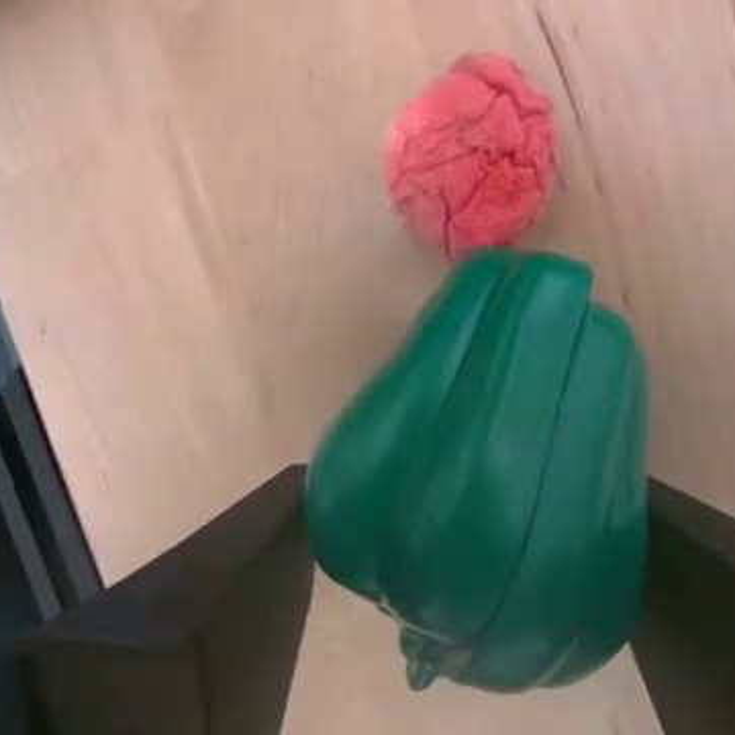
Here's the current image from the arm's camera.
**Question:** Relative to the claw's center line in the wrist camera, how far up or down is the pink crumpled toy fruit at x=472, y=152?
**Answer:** 5.2 cm up

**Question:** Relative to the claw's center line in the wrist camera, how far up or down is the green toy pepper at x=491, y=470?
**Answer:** 1.8 cm up

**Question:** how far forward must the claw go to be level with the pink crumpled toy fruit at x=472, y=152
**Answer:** 0.6 cm

